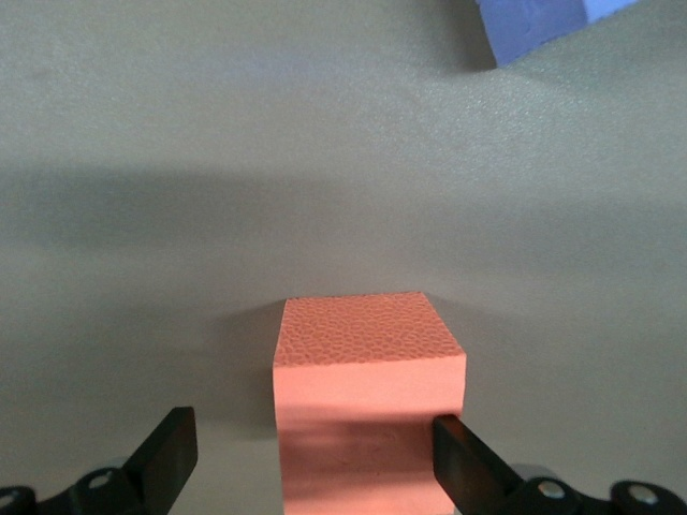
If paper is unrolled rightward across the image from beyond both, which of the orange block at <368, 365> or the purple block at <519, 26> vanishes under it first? the orange block
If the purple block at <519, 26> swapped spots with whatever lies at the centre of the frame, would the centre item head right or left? right
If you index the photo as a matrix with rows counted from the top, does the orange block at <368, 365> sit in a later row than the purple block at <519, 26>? yes
